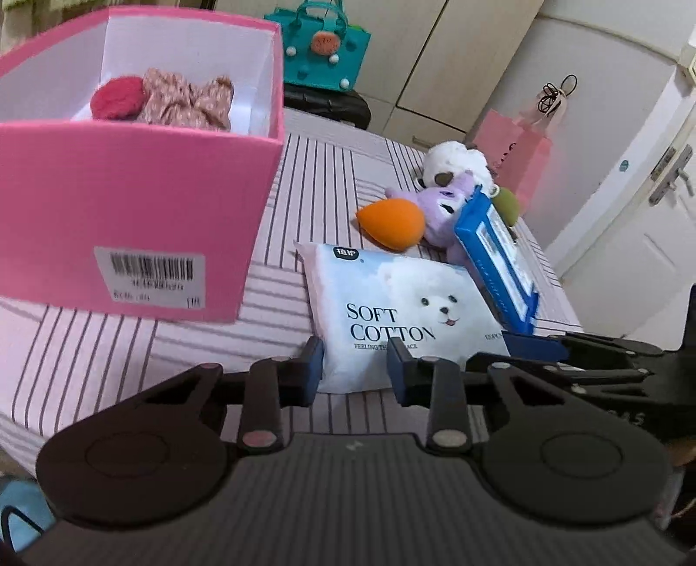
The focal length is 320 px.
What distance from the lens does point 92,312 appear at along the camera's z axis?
5.23 inches

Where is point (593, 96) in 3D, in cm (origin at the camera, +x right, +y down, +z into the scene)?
(69.5, -49.5, 63.8)

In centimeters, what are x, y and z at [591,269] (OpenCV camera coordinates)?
(74.4, 0.2, 81.0)

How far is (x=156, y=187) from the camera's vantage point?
0.090 metres

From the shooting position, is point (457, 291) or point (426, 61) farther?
point (426, 61)

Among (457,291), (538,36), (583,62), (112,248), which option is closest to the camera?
(112,248)

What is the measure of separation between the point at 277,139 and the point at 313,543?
10.3cm

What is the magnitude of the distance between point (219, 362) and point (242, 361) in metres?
0.012

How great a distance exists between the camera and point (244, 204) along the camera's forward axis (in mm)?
106

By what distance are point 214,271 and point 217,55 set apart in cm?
28.4

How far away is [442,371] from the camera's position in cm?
9.6

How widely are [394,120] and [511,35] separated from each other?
23.61 inches

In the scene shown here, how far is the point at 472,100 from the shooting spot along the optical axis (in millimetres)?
1092

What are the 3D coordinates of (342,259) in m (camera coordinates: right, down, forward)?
(-0.005, -0.006, 0.196)

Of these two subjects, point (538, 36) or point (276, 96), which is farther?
point (538, 36)

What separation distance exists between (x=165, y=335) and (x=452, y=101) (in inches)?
49.63

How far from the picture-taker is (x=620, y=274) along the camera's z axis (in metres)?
0.825

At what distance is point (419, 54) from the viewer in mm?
935

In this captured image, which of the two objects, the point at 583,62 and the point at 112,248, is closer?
the point at 112,248

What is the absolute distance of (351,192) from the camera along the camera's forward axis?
29.7 centimetres

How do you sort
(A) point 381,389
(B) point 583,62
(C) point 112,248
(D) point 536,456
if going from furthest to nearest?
(B) point 583,62 > (A) point 381,389 > (C) point 112,248 > (D) point 536,456

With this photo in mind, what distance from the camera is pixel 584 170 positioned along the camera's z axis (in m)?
0.681

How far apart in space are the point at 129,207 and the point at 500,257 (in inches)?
10.08
